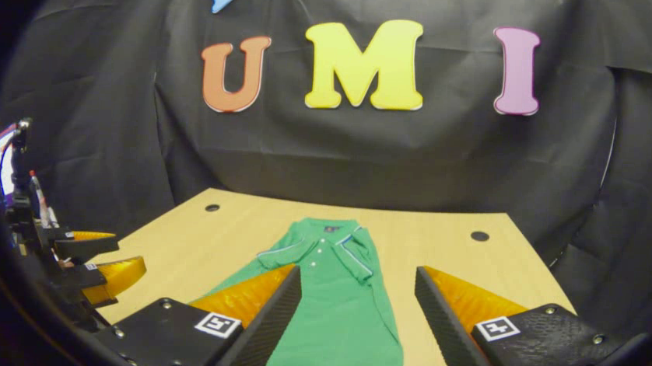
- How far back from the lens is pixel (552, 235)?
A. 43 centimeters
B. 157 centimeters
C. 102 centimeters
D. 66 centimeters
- D. 66 centimeters
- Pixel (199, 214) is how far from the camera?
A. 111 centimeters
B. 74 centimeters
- B. 74 centimeters
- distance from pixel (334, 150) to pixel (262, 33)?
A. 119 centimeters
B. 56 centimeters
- B. 56 centimeters
